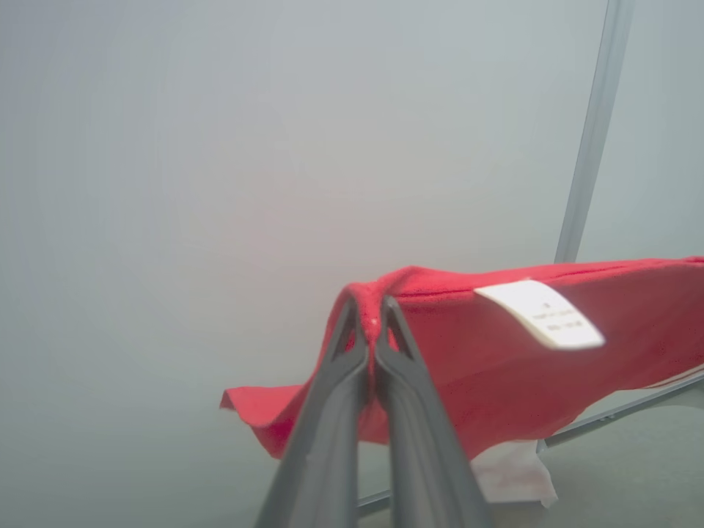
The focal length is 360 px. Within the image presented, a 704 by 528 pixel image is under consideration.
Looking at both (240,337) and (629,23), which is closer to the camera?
(240,337)

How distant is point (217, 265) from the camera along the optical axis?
1.419 ft

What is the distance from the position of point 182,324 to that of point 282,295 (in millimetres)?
119

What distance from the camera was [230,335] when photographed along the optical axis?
18.04 inches

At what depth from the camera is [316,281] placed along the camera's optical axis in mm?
475

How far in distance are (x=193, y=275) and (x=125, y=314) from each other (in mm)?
83

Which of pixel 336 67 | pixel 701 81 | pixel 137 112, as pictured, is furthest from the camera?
pixel 701 81

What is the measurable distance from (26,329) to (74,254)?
9.7 centimetres

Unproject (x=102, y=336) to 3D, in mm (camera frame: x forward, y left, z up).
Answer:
(413, 276, -80)

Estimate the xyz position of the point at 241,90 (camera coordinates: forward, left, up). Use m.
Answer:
(0.382, 0.116, 0.183)

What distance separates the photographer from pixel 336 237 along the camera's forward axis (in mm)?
465

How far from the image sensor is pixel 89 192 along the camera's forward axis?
367 mm

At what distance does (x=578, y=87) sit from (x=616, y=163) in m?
0.19

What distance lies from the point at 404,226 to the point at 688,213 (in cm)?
75.9

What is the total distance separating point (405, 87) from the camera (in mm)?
443

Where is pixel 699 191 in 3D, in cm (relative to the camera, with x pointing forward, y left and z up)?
(76.3, -80.6, 16.9)

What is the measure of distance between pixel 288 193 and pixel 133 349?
0.823ft

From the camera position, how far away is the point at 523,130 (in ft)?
1.76

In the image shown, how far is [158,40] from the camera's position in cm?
34.3

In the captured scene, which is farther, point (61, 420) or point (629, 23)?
point (629, 23)

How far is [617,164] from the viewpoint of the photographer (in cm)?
65.1

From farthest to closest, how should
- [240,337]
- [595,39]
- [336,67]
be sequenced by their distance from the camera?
[595,39], [240,337], [336,67]

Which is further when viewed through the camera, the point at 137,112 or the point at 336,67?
the point at 336,67
